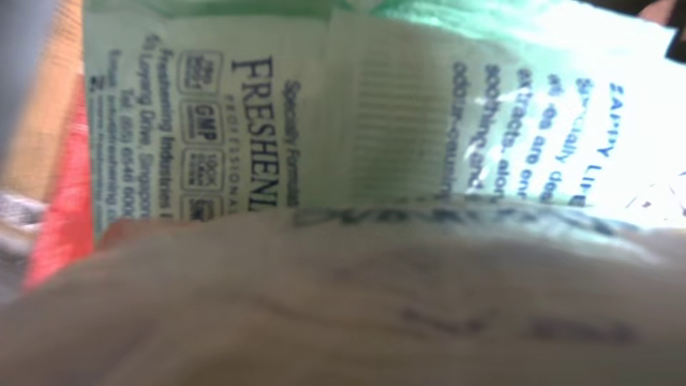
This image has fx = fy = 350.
<question>Pixel [15, 115] is how far from the camera?</question>
<answer>~128 millimetres.</answer>
<question>Distance of pixel [47, 67] from camera < 72 millimetres?</question>
<answer>No.</answer>
<question>Tell me if pixel [81, 149] is beyond 200 millimetres from the camera.</question>
<answer>No.</answer>
<question>depth from camera for pixel [23, 124]</question>
<answer>~122 millimetres.</answer>
<question>How far from the camera would you say pixel [51, 233] is?</question>
<answer>~111 millimetres.</answer>
<question>What distance separates pixel [47, 67] from pixel [23, 124]?</question>
<answer>~22 millimetres.</answer>
<question>Along the viewing direction, how far away is pixel [23, 106]?</question>
<answer>~125 millimetres.</answer>
<question>How far is pixel [81, 149] located from pixel [62, 119]?</question>
<answer>~13 millimetres.</answer>
